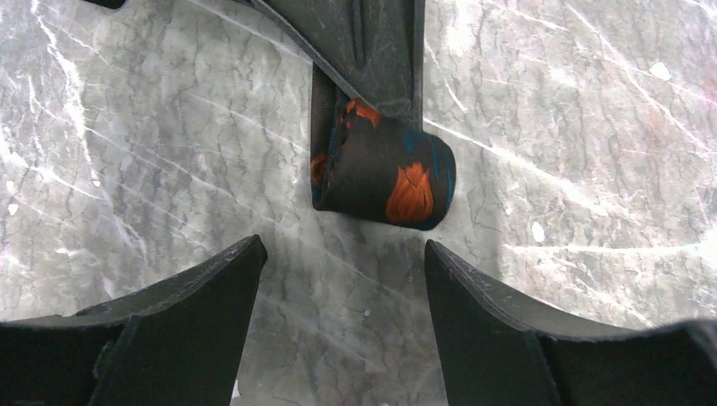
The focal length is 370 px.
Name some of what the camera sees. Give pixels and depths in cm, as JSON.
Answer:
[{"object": "roll", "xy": [385, 173], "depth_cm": 12.5}]

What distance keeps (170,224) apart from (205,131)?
0.145 feet

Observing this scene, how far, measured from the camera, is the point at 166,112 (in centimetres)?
16.7

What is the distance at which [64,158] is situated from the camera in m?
0.161

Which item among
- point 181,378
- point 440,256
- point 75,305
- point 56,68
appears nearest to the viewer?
point 181,378

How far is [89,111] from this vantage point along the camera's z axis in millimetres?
167

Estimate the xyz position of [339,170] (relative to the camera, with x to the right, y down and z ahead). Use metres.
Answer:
(-0.006, -0.012, 0.122)

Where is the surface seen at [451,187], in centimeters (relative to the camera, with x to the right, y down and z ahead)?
(3.5, -0.7, 13.6)

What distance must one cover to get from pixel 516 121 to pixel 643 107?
6.3 cm

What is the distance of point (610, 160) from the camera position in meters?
0.168

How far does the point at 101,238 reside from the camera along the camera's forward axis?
0.154 meters

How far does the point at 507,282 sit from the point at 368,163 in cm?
8.2

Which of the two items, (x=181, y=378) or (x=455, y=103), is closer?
(x=181, y=378)

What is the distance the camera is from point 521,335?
0.063m

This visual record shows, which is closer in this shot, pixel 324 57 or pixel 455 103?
pixel 324 57

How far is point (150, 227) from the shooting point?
156mm

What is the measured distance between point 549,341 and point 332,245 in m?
0.109

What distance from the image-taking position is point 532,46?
0.180 metres
